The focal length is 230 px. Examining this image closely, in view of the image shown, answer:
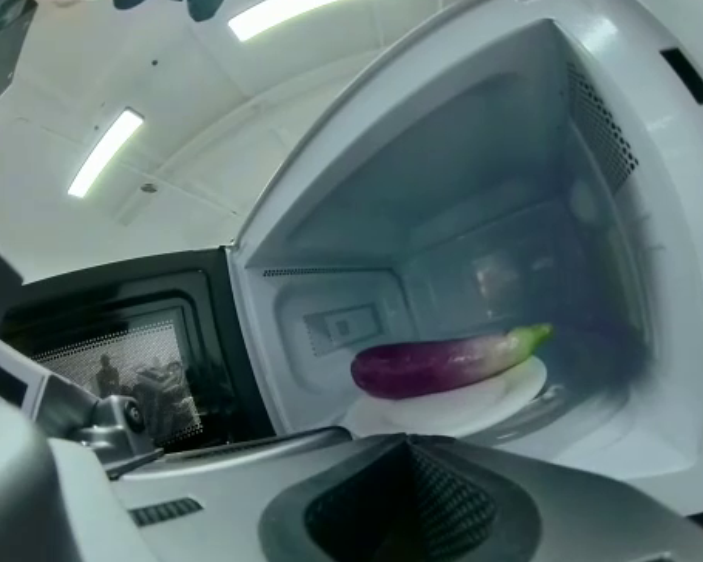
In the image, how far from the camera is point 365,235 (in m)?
0.258

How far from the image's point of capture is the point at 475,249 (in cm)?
31.0

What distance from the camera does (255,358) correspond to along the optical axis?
220 millimetres

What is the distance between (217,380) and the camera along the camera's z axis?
203 millimetres

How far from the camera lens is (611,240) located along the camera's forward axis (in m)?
0.089

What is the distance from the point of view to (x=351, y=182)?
0.504 feet

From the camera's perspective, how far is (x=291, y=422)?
0.207 m

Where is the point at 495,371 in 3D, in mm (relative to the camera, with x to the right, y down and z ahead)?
(94, 59, 127)

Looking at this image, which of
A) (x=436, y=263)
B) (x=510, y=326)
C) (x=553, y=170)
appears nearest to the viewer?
(x=553, y=170)

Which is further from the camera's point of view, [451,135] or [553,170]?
[553,170]

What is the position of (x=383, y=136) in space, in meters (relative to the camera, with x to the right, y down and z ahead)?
(0.014, -0.076, 0.115)

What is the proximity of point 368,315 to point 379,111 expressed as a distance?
29.5cm

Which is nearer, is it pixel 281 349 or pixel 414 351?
pixel 414 351

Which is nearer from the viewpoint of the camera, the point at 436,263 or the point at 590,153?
the point at 590,153

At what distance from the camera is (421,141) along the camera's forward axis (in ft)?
0.407

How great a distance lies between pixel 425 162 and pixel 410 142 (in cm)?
2.9

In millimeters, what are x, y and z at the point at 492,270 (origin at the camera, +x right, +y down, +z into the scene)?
(197, -20, 295)

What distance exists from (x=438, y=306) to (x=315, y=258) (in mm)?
214

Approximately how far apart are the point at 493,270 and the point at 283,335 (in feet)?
0.939

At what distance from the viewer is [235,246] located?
24.3 cm

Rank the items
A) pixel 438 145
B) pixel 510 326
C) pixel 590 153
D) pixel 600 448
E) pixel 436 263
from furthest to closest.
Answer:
1. pixel 436 263
2. pixel 510 326
3. pixel 438 145
4. pixel 590 153
5. pixel 600 448

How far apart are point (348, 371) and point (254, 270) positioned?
16.8 cm

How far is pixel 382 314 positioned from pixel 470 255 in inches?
6.61
